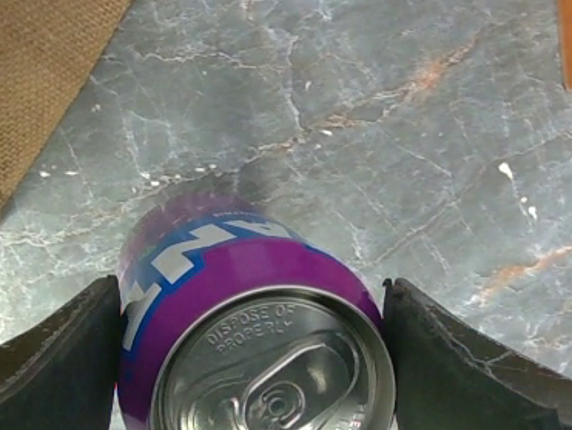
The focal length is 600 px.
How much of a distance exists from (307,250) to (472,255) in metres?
0.168

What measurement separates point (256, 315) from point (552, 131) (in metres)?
0.214

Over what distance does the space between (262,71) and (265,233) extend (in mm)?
133

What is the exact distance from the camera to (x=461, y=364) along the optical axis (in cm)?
9.4

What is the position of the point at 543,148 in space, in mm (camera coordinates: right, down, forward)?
(118, -30, 282)

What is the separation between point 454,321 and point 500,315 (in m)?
0.185

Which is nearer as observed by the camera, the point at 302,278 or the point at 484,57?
the point at 302,278

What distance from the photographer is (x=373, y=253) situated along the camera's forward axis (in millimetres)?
271

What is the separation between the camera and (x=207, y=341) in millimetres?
118

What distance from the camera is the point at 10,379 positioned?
0.085m

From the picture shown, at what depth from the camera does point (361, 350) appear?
0.128 m

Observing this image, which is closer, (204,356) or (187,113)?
(204,356)

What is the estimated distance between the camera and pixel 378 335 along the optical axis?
0.127 meters

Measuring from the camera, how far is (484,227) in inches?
11.02

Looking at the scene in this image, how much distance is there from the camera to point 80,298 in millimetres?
128

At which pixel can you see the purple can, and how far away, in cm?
(167,273), 13.1 cm

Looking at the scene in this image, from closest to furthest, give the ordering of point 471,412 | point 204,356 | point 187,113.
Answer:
point 471,412, point 204,356, point 187,113

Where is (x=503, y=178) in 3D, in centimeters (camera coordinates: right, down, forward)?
(9.9, -1.7, 27.9)
